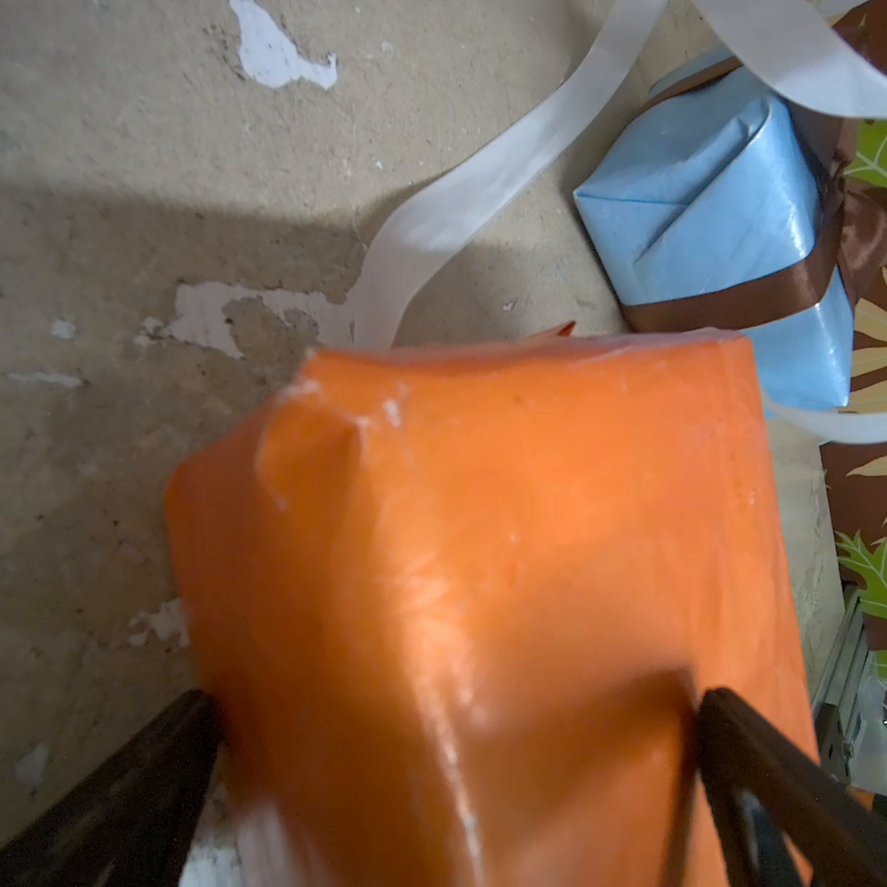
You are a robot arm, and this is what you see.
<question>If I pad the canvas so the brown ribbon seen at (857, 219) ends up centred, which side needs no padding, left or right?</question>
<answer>left</answer>
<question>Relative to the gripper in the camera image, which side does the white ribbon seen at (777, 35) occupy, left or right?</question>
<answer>right</answer>
